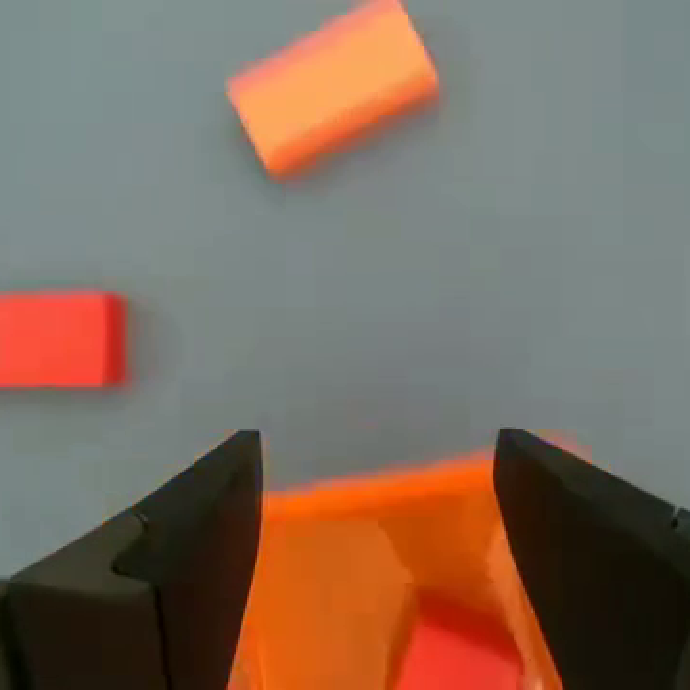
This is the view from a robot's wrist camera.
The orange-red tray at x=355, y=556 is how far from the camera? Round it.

19 cm

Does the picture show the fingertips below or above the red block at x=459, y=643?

above

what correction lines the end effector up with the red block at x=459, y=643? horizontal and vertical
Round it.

3 cm right, then 7 cm down

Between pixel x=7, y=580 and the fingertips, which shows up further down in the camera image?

pixel x=7, y=580

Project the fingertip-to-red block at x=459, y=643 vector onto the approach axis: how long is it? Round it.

3 cm

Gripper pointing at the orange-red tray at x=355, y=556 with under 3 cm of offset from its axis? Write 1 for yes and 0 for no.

0

